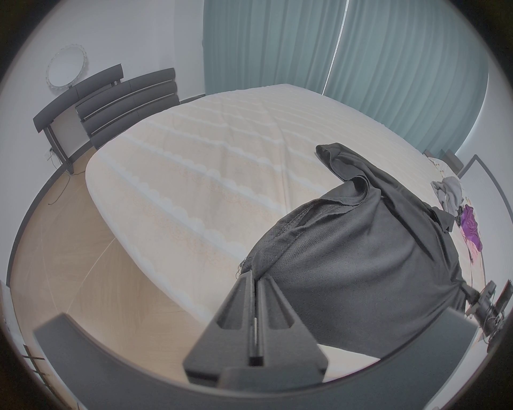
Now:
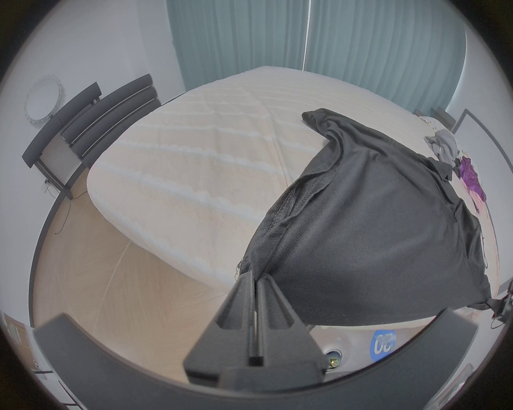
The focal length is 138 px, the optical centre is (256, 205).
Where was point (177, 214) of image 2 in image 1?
[167, 238]
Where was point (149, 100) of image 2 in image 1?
[169, 94]
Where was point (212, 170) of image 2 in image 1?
[211, 196]
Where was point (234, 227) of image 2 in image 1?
[224, 268]
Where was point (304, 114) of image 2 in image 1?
[318, 147]
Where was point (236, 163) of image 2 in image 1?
[238, 193]
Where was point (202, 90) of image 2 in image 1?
[220, 98]
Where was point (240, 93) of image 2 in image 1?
[258, 110]
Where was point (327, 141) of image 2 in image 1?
[340, 181]
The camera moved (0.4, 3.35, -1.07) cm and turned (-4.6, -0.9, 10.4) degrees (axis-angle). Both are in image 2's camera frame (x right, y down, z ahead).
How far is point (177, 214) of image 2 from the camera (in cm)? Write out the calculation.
In image 1: (167, 238)
Lens distortion: too large to triangulate
Depth by eye ~ 15.7 cm
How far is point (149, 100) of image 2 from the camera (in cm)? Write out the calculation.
In image 1: (169, 94)
Lens distortion: too large to triangulate
Depth by eye ~ 117.5 cm
